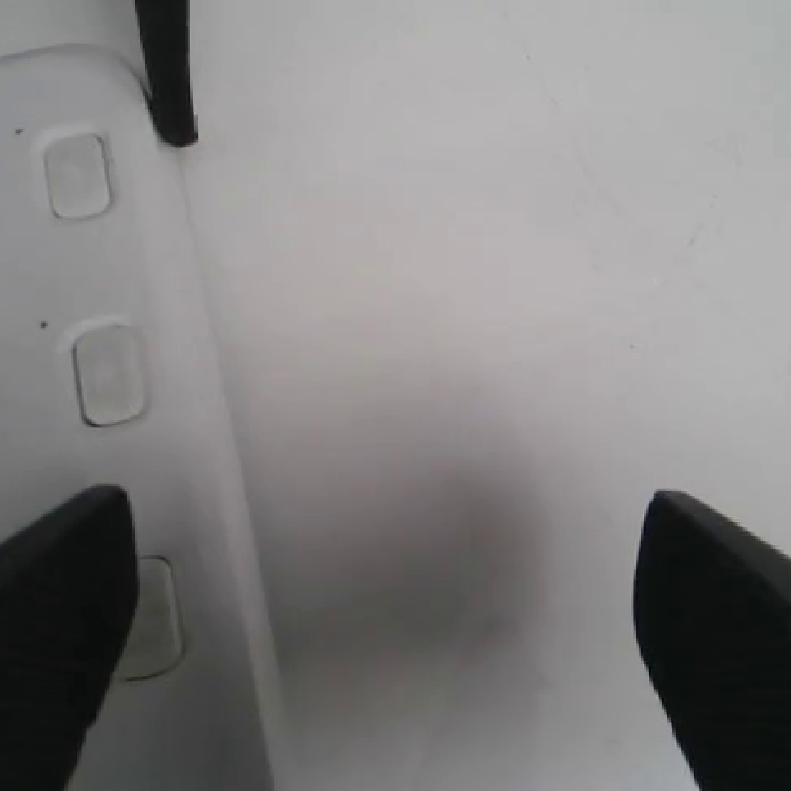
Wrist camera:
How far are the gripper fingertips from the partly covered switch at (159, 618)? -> 4.0 centimeters.
